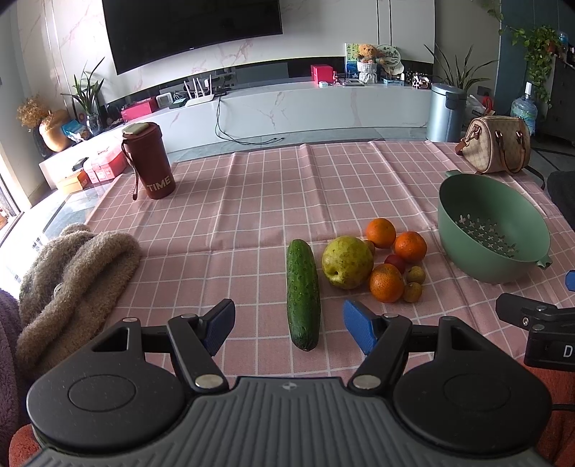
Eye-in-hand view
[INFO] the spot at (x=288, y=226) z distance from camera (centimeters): 42
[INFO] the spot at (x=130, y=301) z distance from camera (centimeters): 33
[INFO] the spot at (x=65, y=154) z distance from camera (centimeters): 152
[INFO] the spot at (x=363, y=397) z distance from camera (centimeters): 5
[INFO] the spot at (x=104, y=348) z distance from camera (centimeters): 7
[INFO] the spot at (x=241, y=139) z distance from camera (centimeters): 169
